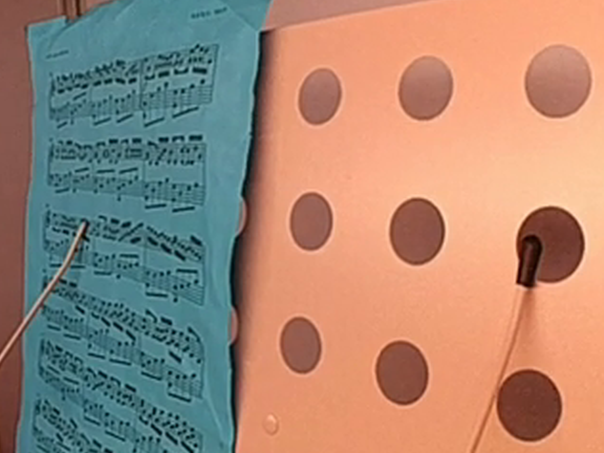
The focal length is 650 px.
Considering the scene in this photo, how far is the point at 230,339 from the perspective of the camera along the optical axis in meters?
0.243

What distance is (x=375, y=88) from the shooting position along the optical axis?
0.669 feet

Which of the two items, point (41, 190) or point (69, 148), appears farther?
point (41, 190)

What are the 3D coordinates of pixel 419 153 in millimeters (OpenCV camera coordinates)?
(35, -21, 192)

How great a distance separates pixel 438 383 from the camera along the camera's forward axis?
0.183 m

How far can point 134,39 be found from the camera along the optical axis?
0.286 m

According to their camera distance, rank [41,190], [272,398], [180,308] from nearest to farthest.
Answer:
[272,398] → [180,308] → [41,190]

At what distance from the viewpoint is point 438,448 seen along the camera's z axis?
7.15 inches

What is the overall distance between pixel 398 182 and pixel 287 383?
8.2 centimetres

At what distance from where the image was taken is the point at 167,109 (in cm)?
26.5

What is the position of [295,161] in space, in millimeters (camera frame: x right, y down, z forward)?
(-2, -23, 226)

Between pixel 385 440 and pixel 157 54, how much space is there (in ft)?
0.601

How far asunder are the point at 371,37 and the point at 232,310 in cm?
11.0

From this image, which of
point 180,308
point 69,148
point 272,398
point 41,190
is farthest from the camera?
point 41,190

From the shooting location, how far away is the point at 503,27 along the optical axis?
0.173 m

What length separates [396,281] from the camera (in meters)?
0.196

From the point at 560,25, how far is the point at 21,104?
85.5cm

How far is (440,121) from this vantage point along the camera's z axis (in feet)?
0.611

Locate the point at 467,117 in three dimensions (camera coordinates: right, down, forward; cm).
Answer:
(4.8, -3.1, 18.1)

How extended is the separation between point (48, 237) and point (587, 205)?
303 mm

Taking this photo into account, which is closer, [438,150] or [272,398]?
[438,150]

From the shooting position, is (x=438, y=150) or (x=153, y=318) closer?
(x=438, y=150)

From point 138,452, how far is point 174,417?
0.036 m
